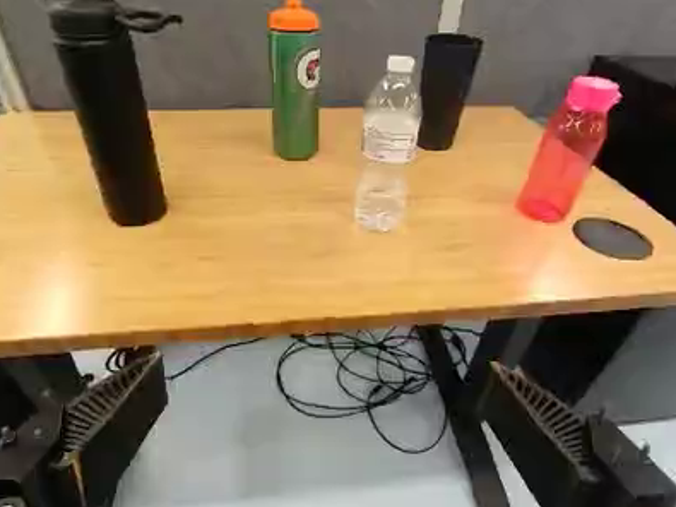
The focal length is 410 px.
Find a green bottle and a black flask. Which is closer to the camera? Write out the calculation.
Green bottle: at (295, 100), depth ≈ 61.6 cm
Black flask: at (112, 125), depth ≈ 44.0 cm
Depths: 44.0 < 61.6
Closer: black flask
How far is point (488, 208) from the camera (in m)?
0.589
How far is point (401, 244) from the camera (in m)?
0.515
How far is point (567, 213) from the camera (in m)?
0.556
